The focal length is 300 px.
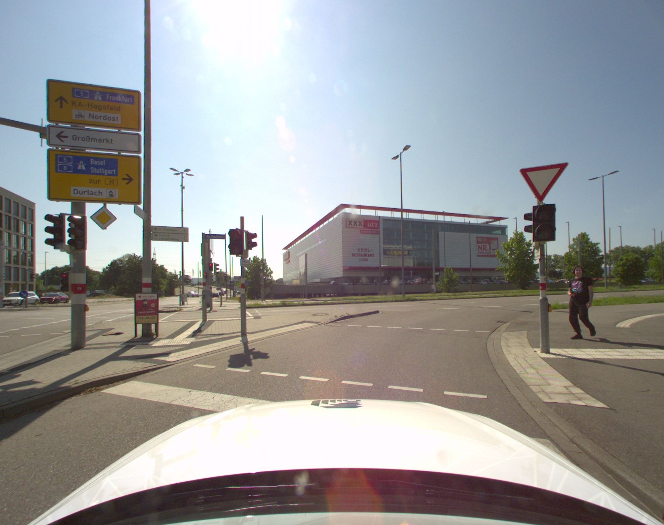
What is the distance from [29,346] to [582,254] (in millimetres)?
72348

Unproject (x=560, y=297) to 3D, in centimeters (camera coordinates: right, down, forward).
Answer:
(1777, 273, 2358)

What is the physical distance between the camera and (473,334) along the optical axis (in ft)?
28.5

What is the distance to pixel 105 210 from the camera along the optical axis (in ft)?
24.6

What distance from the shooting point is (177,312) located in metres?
18.9

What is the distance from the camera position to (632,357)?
211 inches

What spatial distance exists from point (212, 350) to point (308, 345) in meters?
2.20

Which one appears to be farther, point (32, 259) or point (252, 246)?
point (32, 259)

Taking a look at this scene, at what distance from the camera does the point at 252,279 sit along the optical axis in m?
53.5

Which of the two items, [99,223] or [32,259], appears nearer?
[99,223]

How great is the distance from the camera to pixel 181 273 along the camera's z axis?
3240 centimetres

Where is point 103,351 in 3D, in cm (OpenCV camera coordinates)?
(-532, 204, 694)

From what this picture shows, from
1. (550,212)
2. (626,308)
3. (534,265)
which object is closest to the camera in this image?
(550,212)

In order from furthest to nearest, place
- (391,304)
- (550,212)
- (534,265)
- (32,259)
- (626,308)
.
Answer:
(32,259), (534,265), (391,304), (626,308), (550,212)

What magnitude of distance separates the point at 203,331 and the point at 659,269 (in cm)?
9542

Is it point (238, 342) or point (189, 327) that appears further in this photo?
point (189, 327)

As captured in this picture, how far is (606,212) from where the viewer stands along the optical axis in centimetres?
3241

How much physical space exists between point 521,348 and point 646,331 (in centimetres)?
374

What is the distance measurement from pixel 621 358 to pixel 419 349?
3.56m

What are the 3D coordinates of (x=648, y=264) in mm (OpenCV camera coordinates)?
(62190, 467, 59949)

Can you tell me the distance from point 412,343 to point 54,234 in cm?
886

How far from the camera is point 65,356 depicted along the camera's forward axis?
6.48m

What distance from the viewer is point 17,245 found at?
67.2m
